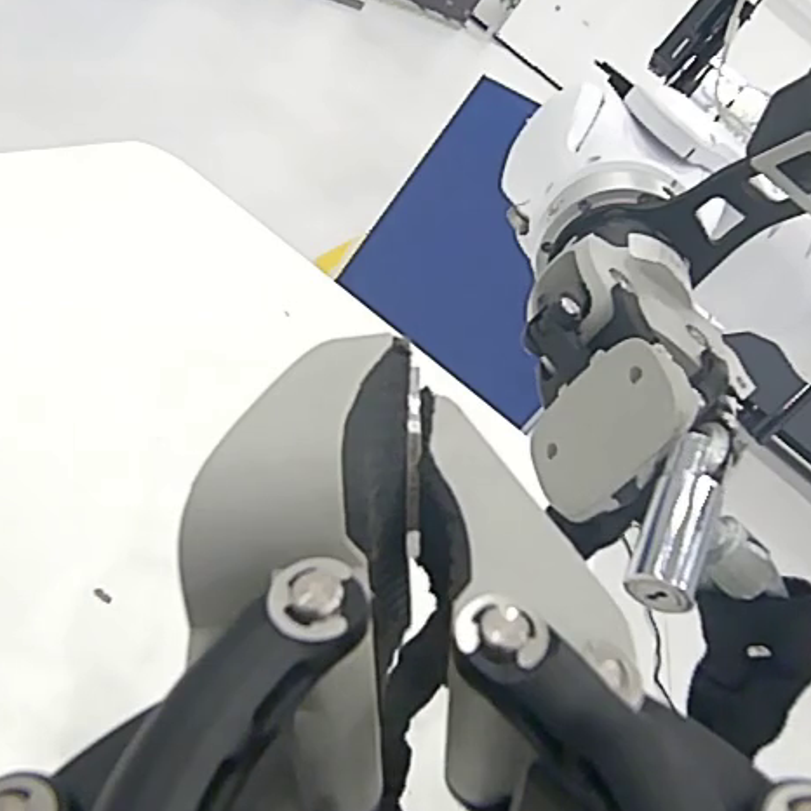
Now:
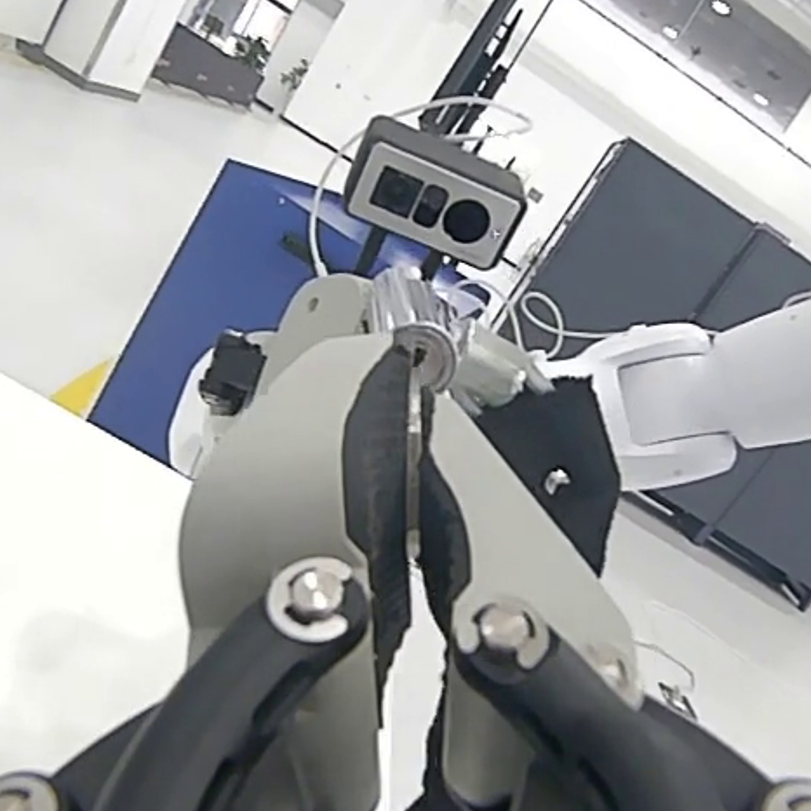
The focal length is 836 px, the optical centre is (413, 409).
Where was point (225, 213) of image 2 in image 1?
[472, 125]
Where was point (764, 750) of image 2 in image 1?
out of view
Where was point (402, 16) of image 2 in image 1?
out of view
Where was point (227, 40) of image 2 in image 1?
out of view
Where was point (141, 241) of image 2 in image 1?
[355, 147]
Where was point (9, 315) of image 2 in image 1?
[238, 204]
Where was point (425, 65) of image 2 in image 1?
out of view
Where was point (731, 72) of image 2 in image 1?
out of view
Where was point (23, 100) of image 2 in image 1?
out of view
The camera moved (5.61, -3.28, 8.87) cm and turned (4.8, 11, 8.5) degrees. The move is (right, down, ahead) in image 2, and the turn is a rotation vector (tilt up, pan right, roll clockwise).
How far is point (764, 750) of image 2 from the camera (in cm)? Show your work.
Match in image 1: out of view, so can't triangulate
Estimated depth ≈ 269.0 cm
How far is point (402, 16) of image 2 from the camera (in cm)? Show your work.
Match in image 1: out of view, so can't triangulate
Estimated depth ≈ 681.6 cm
